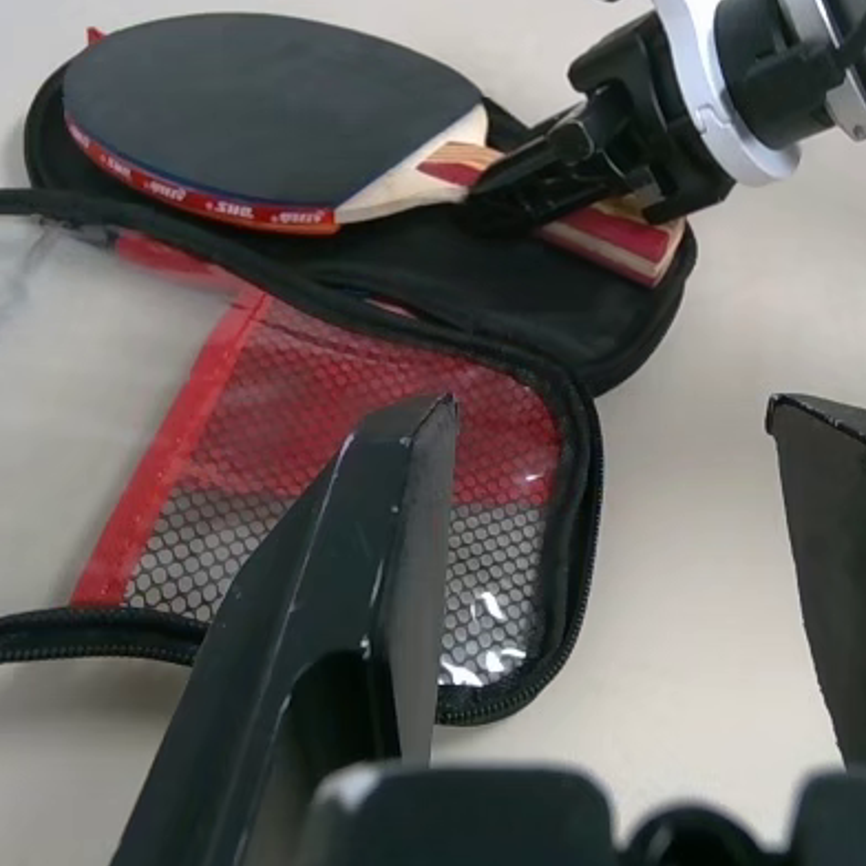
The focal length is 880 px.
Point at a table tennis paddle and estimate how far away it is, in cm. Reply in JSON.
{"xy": [237, 80], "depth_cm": 34.7}
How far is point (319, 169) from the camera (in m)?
0.31
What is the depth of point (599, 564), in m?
0.24
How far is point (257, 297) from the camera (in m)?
0.28
